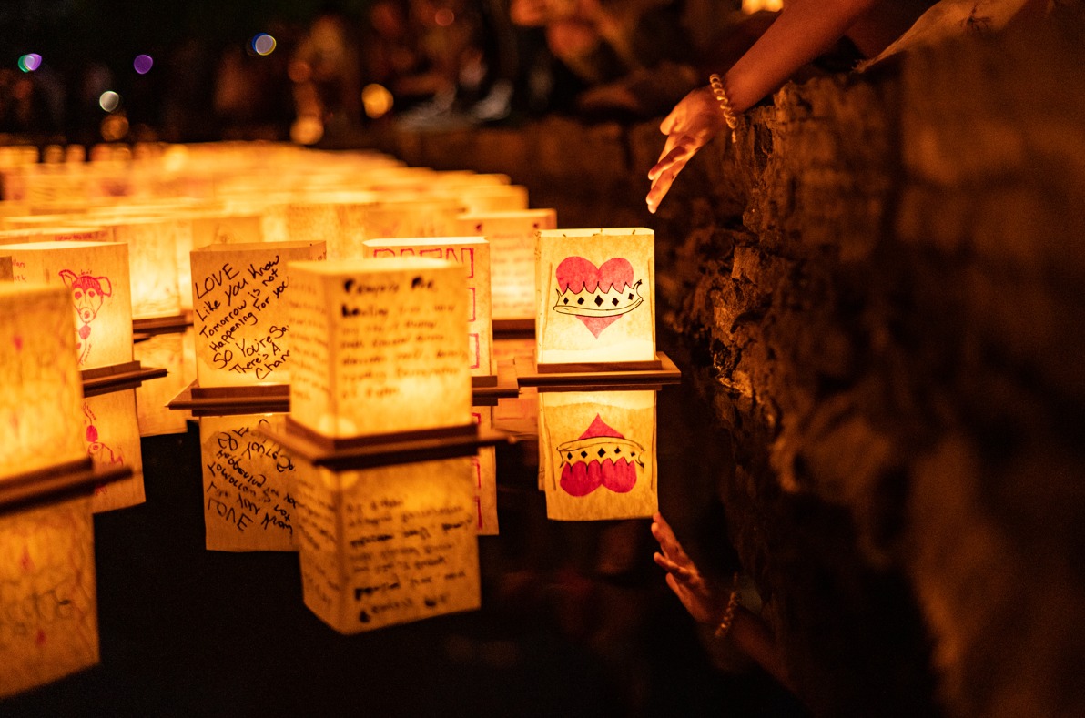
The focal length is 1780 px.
the heart with crown illustration at (597, 291) depth estimate (metres): 2.1
the paper lantern at (378, 346) depth estimate (metres): 1.7
the wooden lantern base at (379, 445) depth estimate (metres): 1.7
the point at (1039, 398) depth estimate (metres): 1.3
the point at (840, 5) depth estimate (metres): 2.0
the point at (1053, 581) depth estimate (metres): 1.3
